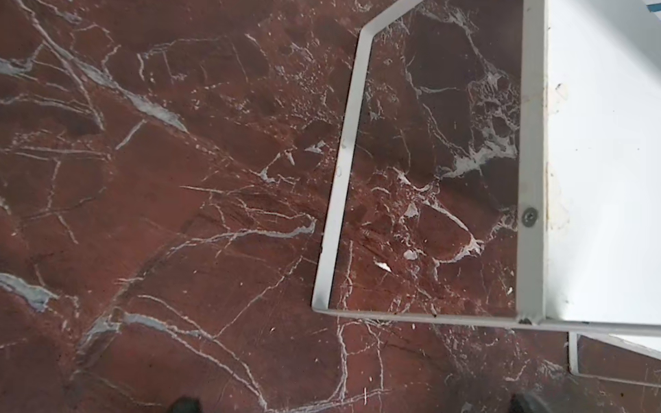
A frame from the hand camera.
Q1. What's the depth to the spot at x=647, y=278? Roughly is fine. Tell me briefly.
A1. Somewhere near 0.21 meters.

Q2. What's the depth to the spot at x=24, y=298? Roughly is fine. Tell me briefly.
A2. Somewhere near 0.22 meters.

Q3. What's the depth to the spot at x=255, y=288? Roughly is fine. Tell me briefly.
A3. Somewhere near 0.28 meters.

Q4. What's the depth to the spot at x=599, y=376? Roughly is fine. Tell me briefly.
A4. Somewhere near 0.46 meters.

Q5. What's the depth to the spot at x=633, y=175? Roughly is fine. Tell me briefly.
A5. Somewhere near 0.22 meters.

